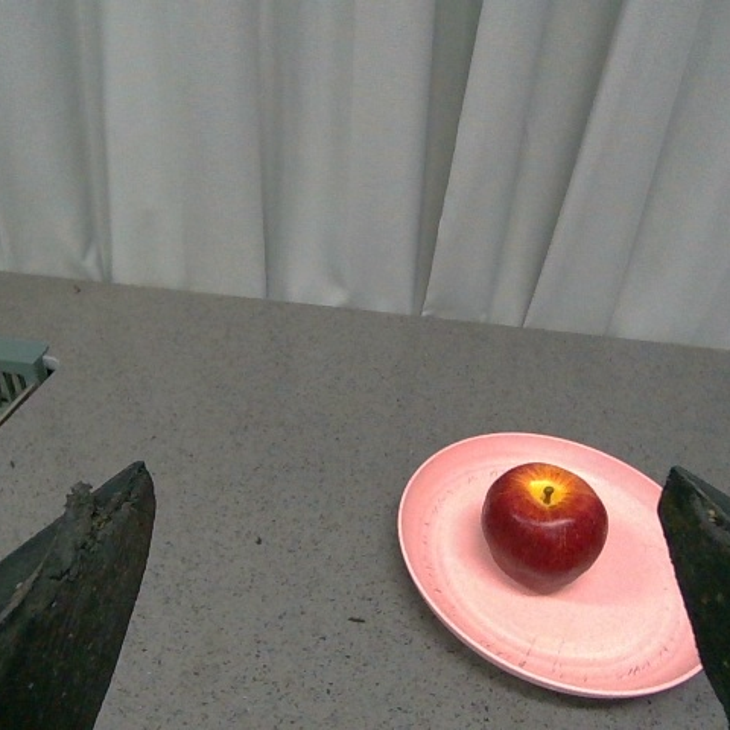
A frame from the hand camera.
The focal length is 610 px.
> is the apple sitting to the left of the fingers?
nope
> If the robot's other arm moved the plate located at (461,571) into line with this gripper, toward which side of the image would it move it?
left
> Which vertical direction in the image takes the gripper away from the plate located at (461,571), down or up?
up
